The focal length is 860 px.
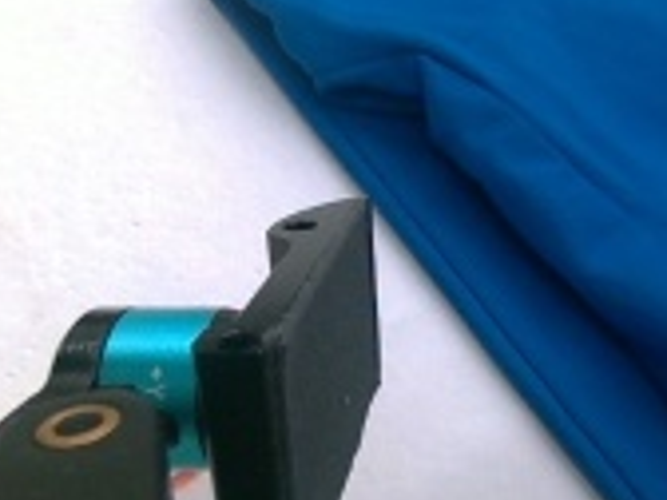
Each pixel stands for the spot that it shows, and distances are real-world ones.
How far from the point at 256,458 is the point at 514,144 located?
0.10 metres

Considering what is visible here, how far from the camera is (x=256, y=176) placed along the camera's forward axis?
0.600 feet

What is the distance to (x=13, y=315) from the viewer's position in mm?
162

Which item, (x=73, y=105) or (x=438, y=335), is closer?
(x=438, y=335)

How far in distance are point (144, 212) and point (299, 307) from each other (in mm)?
101

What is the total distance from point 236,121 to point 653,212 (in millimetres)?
90

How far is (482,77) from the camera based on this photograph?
0.17m

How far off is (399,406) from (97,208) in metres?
0.07

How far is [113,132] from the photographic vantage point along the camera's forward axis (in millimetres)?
190

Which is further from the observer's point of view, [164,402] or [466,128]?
[466,128]

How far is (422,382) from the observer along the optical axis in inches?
6.01

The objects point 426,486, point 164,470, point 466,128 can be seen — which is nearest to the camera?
point 164,470

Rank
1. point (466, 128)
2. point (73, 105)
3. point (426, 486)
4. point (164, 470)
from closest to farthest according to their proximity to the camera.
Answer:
point (164, 470), point (426, 486), point (466, 128), point (73, 105)

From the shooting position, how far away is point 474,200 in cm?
17.3

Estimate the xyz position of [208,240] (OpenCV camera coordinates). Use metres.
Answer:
(-0.022, -0.002, 0.173)

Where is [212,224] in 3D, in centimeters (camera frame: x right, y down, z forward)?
(-2.2, -0.5, 17.5)

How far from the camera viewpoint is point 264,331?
77 millimetres

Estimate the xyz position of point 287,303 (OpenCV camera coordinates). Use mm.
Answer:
(-4, 5, 82)

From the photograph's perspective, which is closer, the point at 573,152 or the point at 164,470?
the point at 164,470

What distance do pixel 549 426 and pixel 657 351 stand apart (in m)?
0.02

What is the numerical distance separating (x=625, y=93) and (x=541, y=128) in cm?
4.0

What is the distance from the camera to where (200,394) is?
7.8cm

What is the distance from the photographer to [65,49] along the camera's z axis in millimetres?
207
